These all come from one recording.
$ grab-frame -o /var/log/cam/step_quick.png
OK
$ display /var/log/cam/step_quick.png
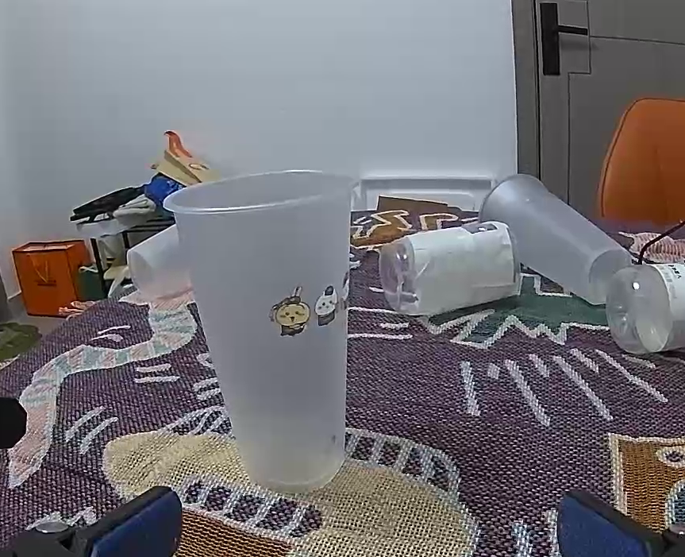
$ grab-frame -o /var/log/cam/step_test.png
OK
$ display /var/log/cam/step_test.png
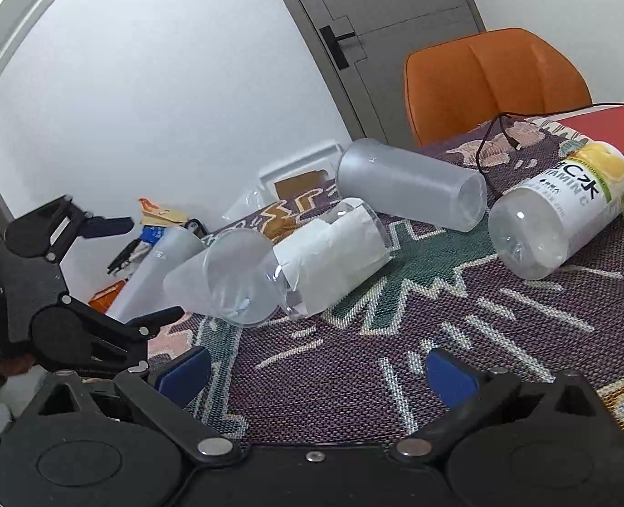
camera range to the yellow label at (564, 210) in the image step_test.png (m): 0.17
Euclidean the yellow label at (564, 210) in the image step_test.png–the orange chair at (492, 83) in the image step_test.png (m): 0.67
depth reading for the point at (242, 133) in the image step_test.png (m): 1.68
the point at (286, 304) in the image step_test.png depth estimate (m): 0.27
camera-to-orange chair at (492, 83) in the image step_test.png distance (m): 0.64
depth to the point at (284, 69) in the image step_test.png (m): 1.49
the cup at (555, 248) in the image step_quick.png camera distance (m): 0.49
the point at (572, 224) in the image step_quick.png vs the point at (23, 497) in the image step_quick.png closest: point at (23, 497) in the image step_quick.png
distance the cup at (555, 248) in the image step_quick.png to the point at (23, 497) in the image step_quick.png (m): 0.45
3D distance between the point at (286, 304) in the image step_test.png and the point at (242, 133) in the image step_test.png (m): 1.60
